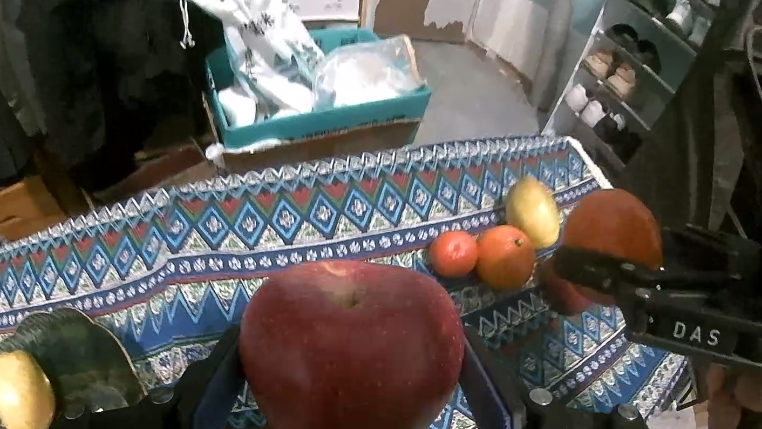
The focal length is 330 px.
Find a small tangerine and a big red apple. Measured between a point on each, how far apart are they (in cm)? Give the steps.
Small tangerine: at (453, 253), depth ≈ 28.3 cm
Big red apple: at (352, 357), depth ≈ 7.9 cm
Difference across the image ≈ 9.3 cm
Depth difference = 28.3 − 7.9 = 20.4 cm
Straight-line distance = √(difference across the image² + depth difference²) = √(9.3² + 20.4²) = 22.4 cm
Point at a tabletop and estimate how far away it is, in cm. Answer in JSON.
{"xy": [82, 255], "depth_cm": 26.1}
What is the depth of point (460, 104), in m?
1.179
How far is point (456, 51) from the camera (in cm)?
151.6
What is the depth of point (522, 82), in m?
1.391
